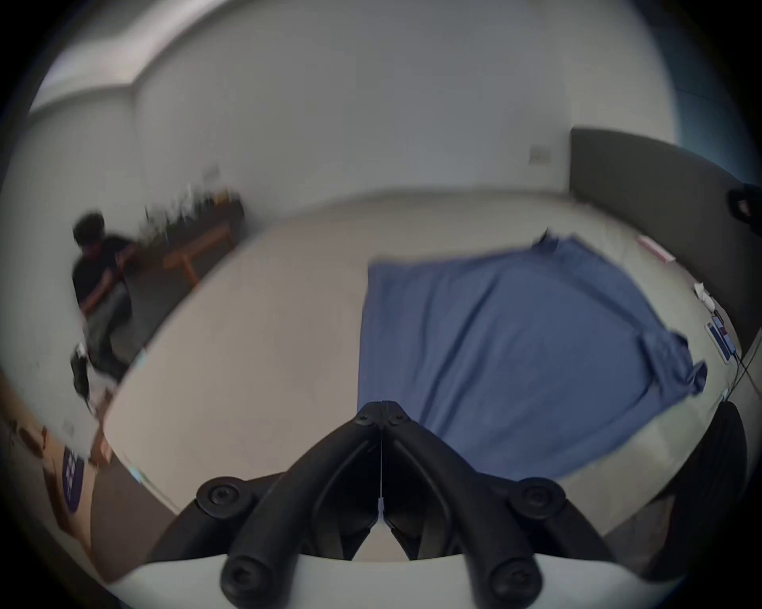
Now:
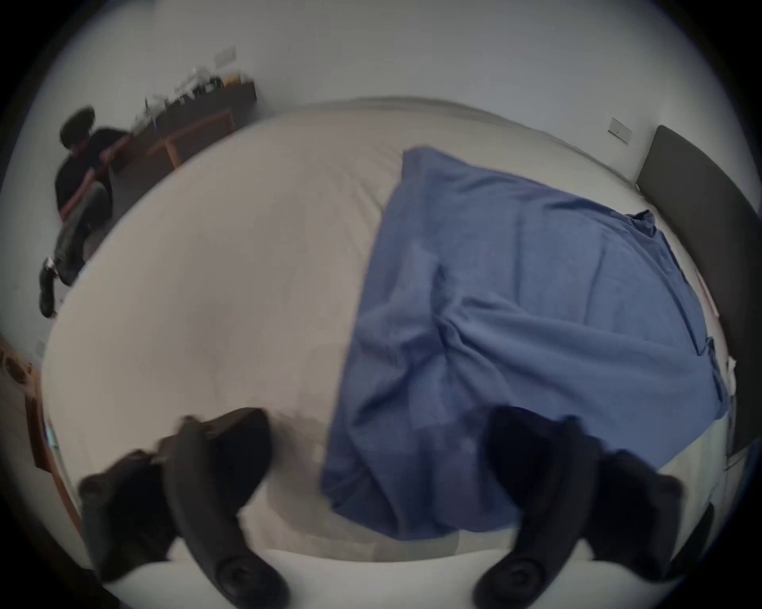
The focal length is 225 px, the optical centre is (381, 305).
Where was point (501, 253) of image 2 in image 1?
[418, 320]
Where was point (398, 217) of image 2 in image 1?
[369, 316]
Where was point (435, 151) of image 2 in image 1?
[385, 262]
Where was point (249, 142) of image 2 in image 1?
[261, 267]
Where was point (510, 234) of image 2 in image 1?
[424, 308]
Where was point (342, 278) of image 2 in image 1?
[351, 348]
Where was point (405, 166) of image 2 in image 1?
[369, 281]
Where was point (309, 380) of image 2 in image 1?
[347, 384]
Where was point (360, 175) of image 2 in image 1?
[347, 294]
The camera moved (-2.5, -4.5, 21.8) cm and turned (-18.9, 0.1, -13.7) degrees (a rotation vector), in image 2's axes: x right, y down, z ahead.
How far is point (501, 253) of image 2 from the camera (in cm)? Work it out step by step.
In image 1: (418, 320)
Lens distortion: too large to triangulate
Depth: about 16.3 cm
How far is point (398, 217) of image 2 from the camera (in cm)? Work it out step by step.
In image 1: (369, 316)
Lens distortion: small
Without the rotation = (369, 316) rotated by (18.9, -0.1, 13.7) degrees = (375, 237)
Shift in x = 375 - 398 = -23 px
Pixels from centre = 375 - 381 = -6 px
Depth = (focal length * move right - pixels from centre * move ahead) / shift = (225 * (-2.5) - (-6) * 21.8) / (-23) = (-562.5 - (-130.8)) / (-23) = -431.7 / (-23) = 18.8 cm
